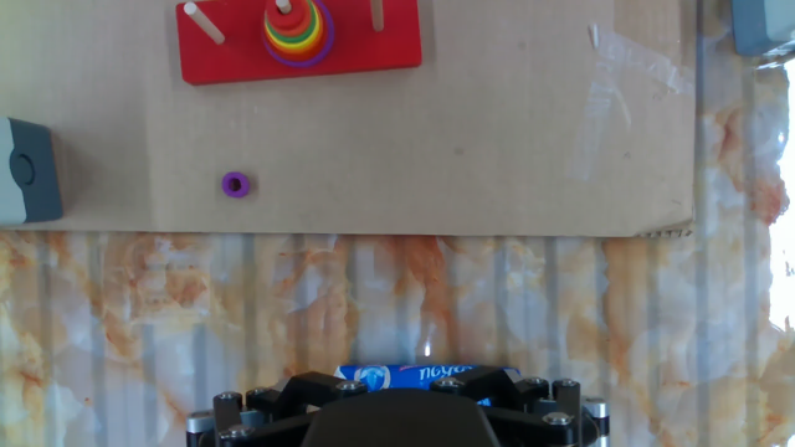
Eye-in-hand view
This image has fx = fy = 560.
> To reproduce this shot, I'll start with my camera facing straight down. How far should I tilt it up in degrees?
2
